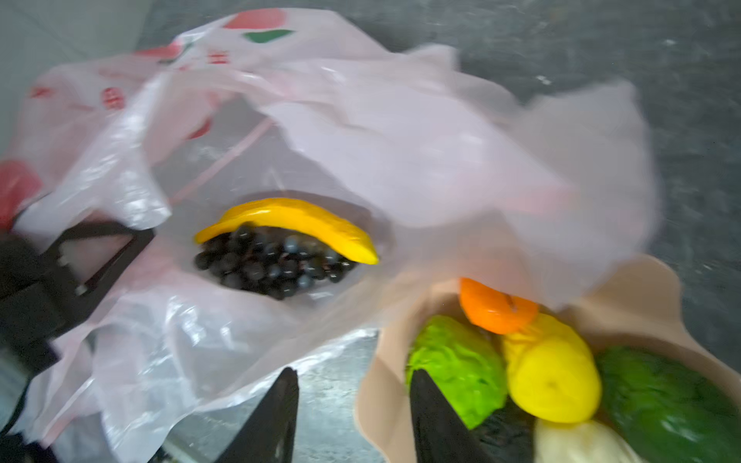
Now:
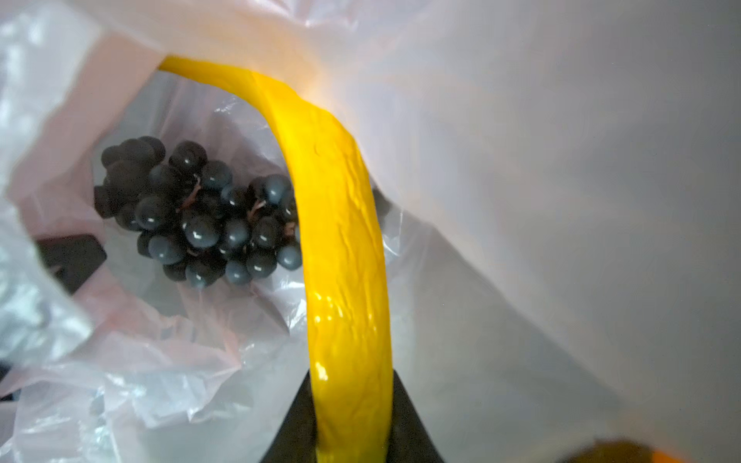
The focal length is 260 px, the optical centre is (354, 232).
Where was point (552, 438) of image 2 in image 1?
hidden
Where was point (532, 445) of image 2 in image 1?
hidden
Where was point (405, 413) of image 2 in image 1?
on the gripper
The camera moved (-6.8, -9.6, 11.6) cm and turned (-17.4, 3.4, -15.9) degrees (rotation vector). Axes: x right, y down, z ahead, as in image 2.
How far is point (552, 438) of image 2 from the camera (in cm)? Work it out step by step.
In image 1: hidden, so can't triangulate
Estimated depth ≈ 16.8 cm
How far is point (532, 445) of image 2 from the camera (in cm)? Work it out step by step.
In image 1: hidden, so can't triangulate
Estimated depth ≈ 17.1 cm
